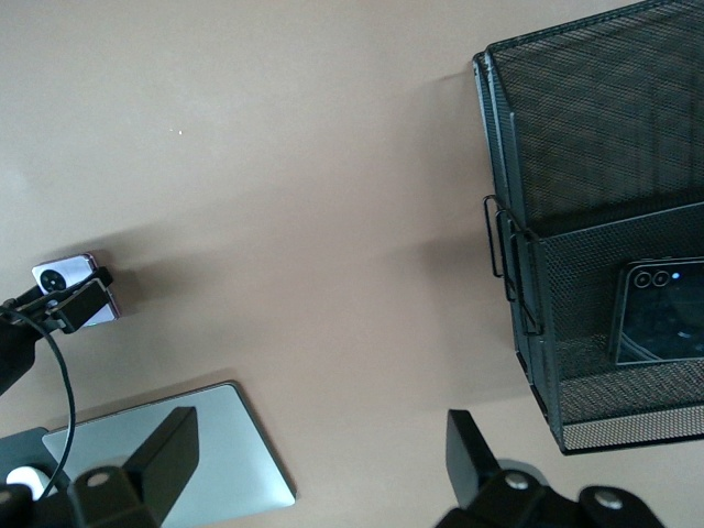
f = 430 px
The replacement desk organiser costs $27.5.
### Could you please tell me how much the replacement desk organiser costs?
$27.5

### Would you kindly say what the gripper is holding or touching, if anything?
The gripper does not appear to be holding anything.

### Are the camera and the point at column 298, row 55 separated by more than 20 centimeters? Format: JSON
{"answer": true}

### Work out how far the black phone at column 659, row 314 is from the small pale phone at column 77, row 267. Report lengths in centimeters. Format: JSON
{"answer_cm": 57.2}

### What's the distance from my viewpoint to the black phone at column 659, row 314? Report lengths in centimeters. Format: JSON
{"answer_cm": 32.0}

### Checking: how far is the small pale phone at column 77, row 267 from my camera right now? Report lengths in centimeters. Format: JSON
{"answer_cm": 48.1}

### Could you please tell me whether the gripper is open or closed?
It is open.

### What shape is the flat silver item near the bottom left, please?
Rectangular with rounded corners

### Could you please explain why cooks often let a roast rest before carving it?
Resting helps the meat keep its juices when it is cut.

